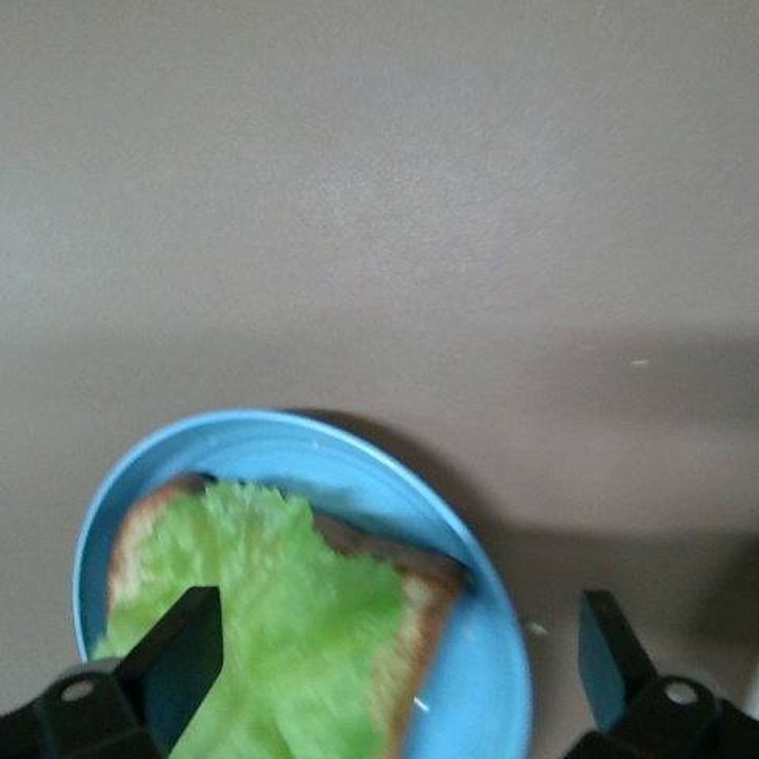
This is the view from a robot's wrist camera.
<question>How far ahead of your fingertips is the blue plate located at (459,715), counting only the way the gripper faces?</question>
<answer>3.3 in from the fingertips.</answer>
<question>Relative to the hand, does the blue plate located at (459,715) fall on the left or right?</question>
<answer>It's right for the blue plate located at (459,715).</answer>
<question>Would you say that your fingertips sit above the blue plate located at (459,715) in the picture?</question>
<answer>Yes.</answer>
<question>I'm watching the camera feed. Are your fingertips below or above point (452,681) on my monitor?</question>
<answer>The fingertips appear above point (452,681) in the photo.</answer>
